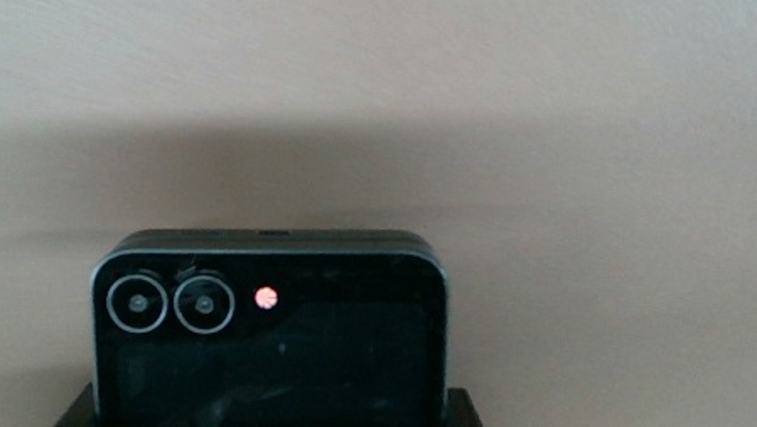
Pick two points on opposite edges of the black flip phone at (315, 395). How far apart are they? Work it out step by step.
Actual size ≈ 7.1 cm
Edges: (96, 395), (444, 395)
Size in the image = 444 − 96 = 348 px
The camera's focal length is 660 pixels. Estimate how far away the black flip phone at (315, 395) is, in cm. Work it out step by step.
Depth = focal length × actual size / size in the image = 660 × 7.1 / 348 = 13.5 cm
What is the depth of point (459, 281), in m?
0.202
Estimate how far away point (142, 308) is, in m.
0.130
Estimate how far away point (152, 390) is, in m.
0.132
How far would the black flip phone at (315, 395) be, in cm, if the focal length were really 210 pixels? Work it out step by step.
Depth = focal length × actual size / size in the image = 210 × 7.1 / 348 = 4.3 cm
